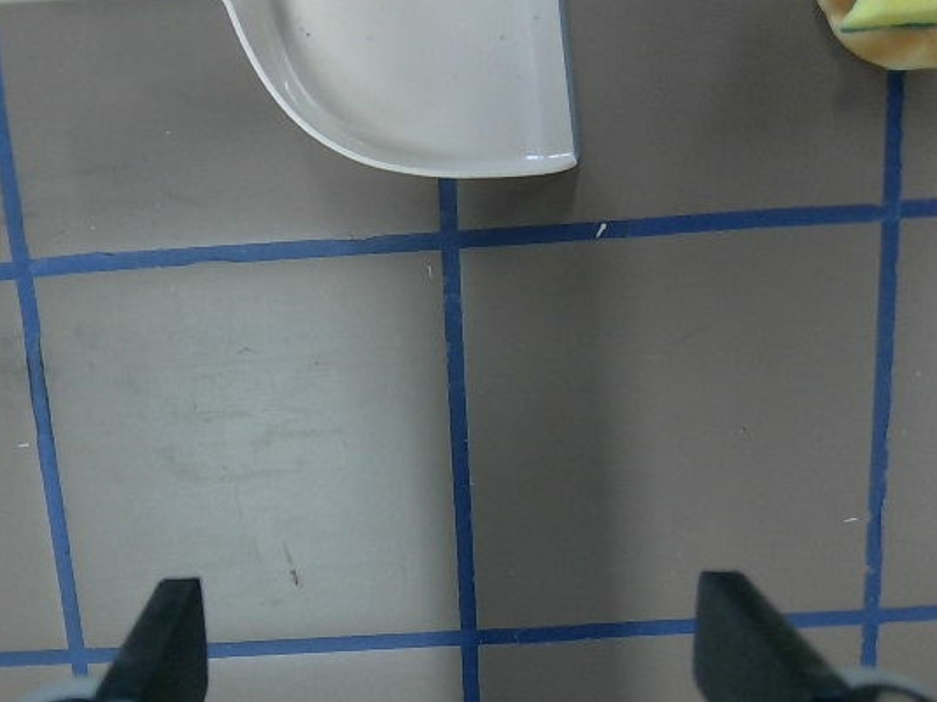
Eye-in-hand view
the cream dustpan at (424,69) from fingertips, gripper axes	left 0.0 centimetres, up 14.3 centimetres, forward 30.4 centimetres
